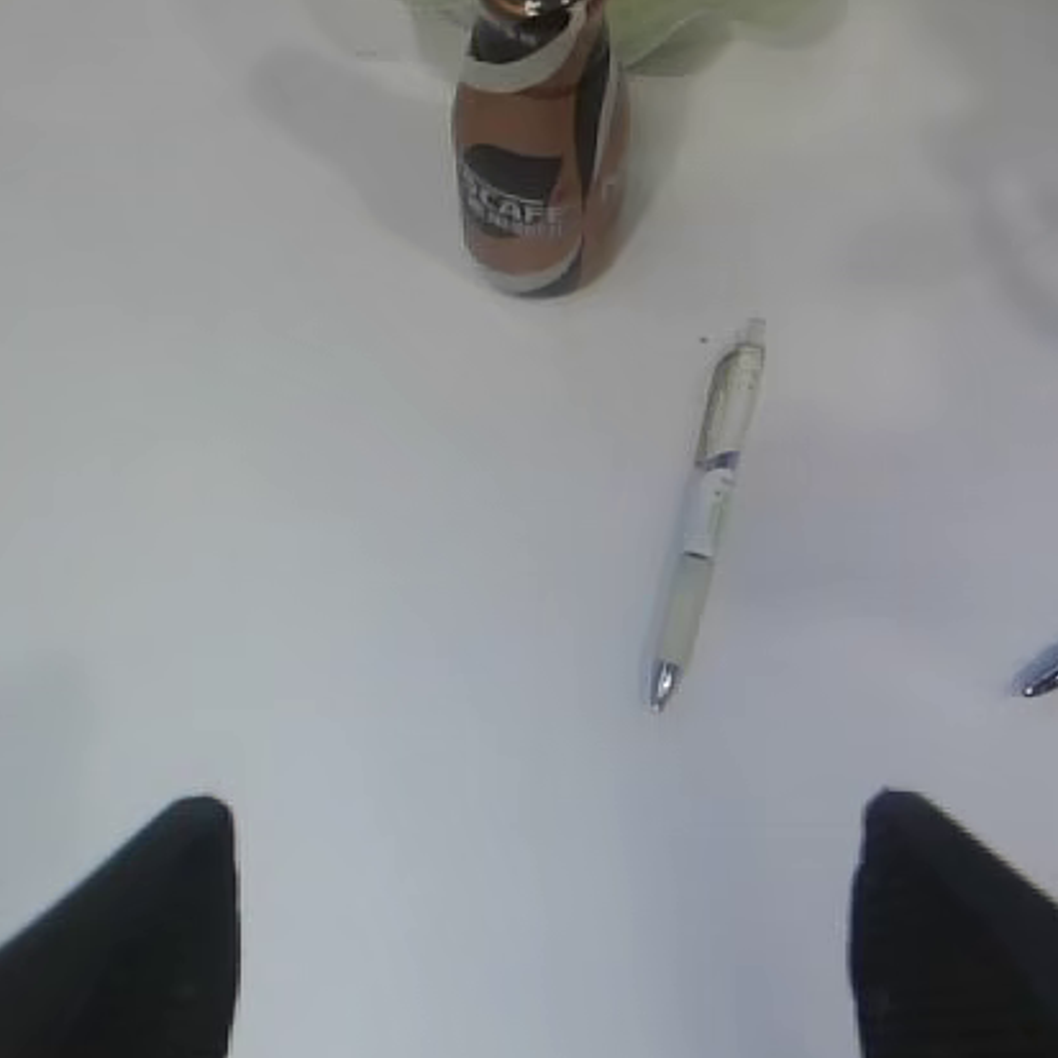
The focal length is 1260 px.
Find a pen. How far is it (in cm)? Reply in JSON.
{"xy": [733, 390], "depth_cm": 44.2}
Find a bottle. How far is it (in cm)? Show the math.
Pixel: (539, 113)
Opposite edges: (454, 138), (626, 138)
Apparent size = 626 - 454 = 172 px
Physical size ≈ 5.4 cm
Depth = focal length × physical size / apparent size = 1260 × 5.4 / 172 = 39.6 cm
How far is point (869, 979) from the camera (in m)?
0.113
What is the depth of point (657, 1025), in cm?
38.6
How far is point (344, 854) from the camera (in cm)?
40.2
